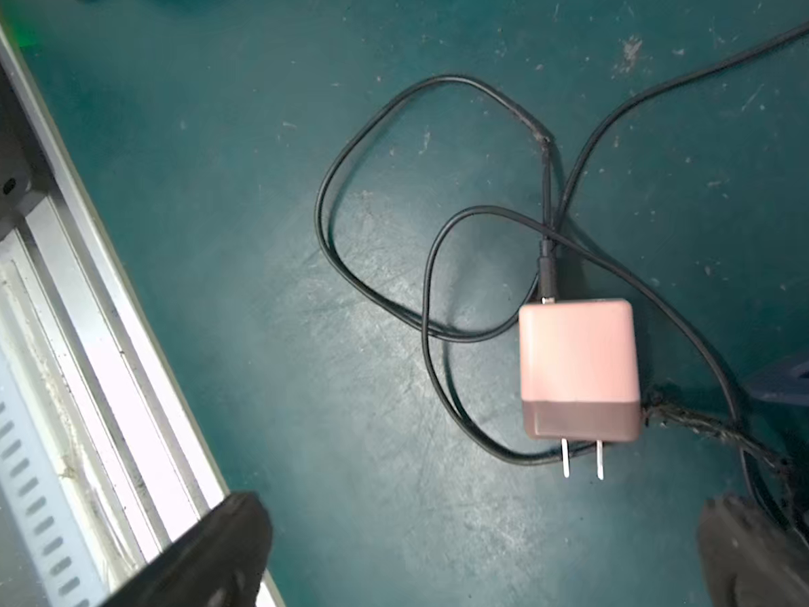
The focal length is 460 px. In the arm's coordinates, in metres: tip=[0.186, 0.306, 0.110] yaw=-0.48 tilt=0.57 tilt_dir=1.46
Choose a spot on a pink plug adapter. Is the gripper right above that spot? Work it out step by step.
Pink plug adapter: at (575, 337)
Where the gripper would land: (521, 424)
Gap right in the picture ~ 0.019 m
Gap up in the picture ~ 0.030 m
Picture right, in the arm's axes = (cos(yaw), sin(yaw)) = (cos(-0.48), sin(-0.48)) = (0.887, -0.462)
Picture up, in the arm's axes = (-sin(yaw), cos(yaw)) = (0.462, 0.887)
Move = gap right * picture right + gap up * picture up = 0.019 * (0.887, -0.462) + 0.030 * (0.462, 0.887) = (0.031, 0.018) m
Goal = tip + move = (0.186, 0.306) + (0.031, 0.018) = (0.217, 0.324) m
Length of the move = sqrt(0.031**2 + 0.018**2) = 0.036 m
Lined up (within 0.02 m)? 0.036 >= 0.02, so no
